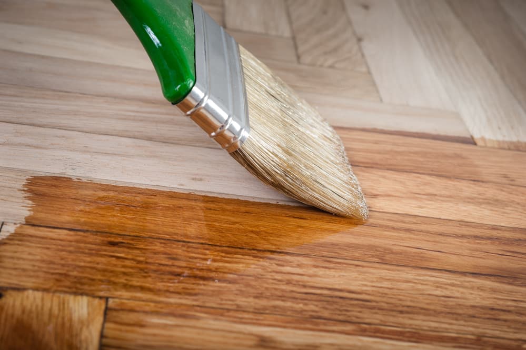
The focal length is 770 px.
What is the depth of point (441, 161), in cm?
26.0
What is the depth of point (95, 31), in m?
0.286
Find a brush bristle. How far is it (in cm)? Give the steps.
Location: (295, 146)
Opposite edges: (240, 47), (358, 219)
Span in pixels = sqrt((358 - 240)**2 + (219 - 47)**2) = 209 px
Actual span ~ 6.2 cm
Distance from the camera = focal length * actual span / span in pixels = 770 * 6.2 / 209 = 22.8 cm
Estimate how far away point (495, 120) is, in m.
0.288
